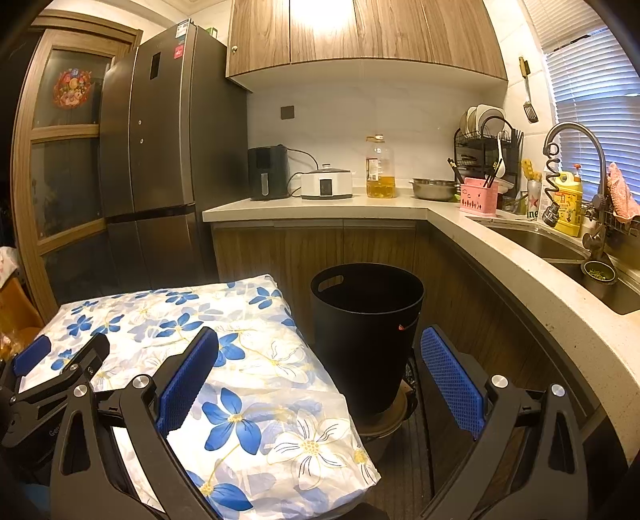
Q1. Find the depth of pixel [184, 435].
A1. 22.7 cm

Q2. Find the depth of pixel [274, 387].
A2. 31.8 cm

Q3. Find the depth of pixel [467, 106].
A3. 112.6 cm

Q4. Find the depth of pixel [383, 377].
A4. 43.7 cm

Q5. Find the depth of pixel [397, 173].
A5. 137.3 cm

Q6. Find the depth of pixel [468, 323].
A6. 53.1 cm

